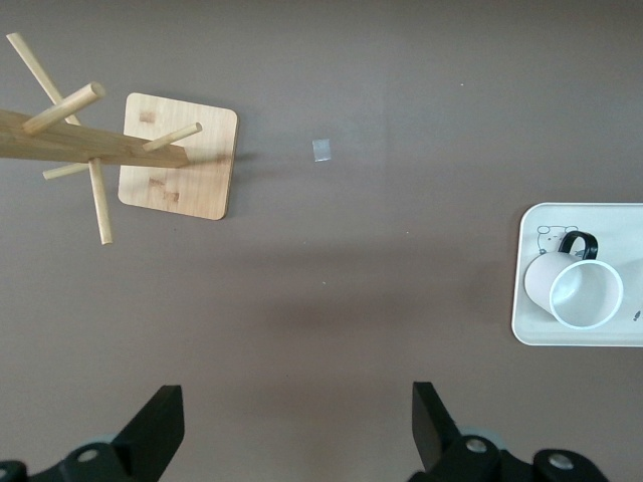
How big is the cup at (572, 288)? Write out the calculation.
True span ≈ 9.7 cm
Edge pixels: (545, 311), (605, 263)
Apparent span = √((605 − 545)² + (311 − 263)²) = 77 px
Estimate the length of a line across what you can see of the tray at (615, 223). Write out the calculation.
True span ≈ 21.9 cm
Edge pixels: (577, 203), (577, 344)
Apparent span = 344 − 203 = 141 px
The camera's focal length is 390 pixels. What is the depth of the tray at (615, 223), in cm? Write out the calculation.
Distance from the camera = focal length × true span / apparent span = 390 × 21.9 / 141 = 60.6 cm
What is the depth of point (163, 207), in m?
0.575
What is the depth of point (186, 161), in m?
0.556
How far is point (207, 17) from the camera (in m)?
0.540
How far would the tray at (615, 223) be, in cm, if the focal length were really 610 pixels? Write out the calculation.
Distance from the camera = focal length × true span / apparent span = 610 × 21.9 / 141 = 94.7 cm
